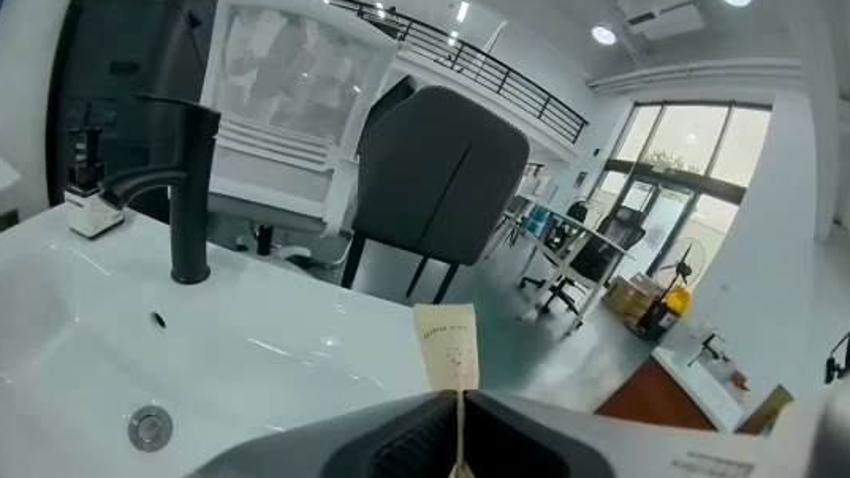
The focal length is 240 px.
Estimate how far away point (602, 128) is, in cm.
401.9
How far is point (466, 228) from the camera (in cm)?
61.2
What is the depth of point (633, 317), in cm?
266.8
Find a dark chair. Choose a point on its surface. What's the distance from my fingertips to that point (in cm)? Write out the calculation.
Where the fingertips would meet: pixel (468, 377), depth ≈ 11.0 cm
Dark chair: pixel (439, 174), depth ≈ 51.1 cm
Forward = object depth - fingertip depth = 51.1 - 11.0 = 40.1 cm
Right of the fingertips ≈ -3.7 cm
Down from the fingertips ≈ -26.1 cm
Total distance = √(forward² + right² + down²) = √(40.1² + (-3.7)² + (-26.1)²) = 48.0 cm
